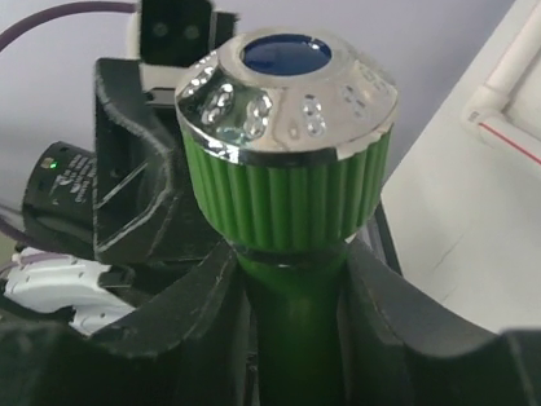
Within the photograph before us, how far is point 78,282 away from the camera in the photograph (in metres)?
0.455

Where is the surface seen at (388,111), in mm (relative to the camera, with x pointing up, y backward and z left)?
(16, -87, -21)

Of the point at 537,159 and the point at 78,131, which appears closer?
the point at 537,159

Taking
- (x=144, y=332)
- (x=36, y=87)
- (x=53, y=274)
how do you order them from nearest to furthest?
(x=144, y=332) → (x=53, y=274) → (x=36, y=87)

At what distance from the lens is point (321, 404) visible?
0.369 feet

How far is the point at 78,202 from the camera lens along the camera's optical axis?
307mm

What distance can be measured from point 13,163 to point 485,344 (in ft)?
2.778

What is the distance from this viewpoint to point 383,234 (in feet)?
2.041

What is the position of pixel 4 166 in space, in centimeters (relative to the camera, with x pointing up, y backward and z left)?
(5.7, -78.2, 40.2)

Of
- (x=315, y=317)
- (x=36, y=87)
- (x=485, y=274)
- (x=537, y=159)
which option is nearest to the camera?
(x=315, y=317)

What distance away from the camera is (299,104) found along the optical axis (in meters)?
0.083

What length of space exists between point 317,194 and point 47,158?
264 millimetres

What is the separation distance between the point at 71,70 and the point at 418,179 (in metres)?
0.483

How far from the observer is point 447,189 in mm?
525

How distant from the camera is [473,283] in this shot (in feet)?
1.394

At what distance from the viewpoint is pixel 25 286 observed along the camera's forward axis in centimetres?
49.0

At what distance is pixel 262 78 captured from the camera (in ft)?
0.285

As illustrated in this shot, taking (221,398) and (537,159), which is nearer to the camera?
(221,398)

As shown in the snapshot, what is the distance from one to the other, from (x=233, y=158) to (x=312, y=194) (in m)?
0.015

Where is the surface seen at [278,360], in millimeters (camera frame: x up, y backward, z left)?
(-34, -110, -2)

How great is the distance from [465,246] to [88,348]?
45.7 cm

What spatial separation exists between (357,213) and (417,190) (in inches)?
20.40
